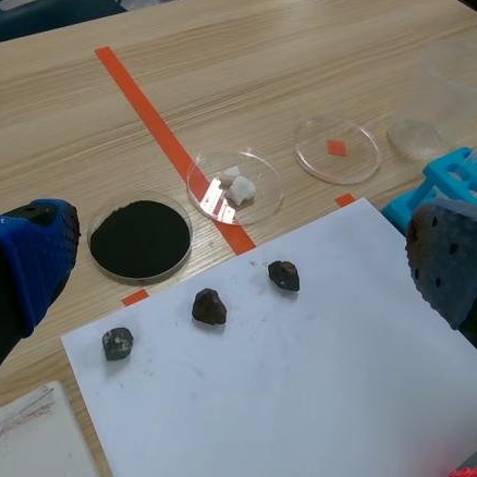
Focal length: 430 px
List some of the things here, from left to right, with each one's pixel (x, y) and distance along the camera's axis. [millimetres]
1. dark rock: [117, 343]; 293 mm
2. petri dish with black powder: [143, 237]; 367 mm
3. clear petri dish: [205, 191]; 404 mm
4. dark rock: [208, 308]; 319 mm
5. white chunk: [227, 178]; 403 mm
6. white chunk: [242, 190]; 392 mm
7. dark rock: [284, 274]; 340 mm
8. clear petri dish: [335, 150]; 448 mm

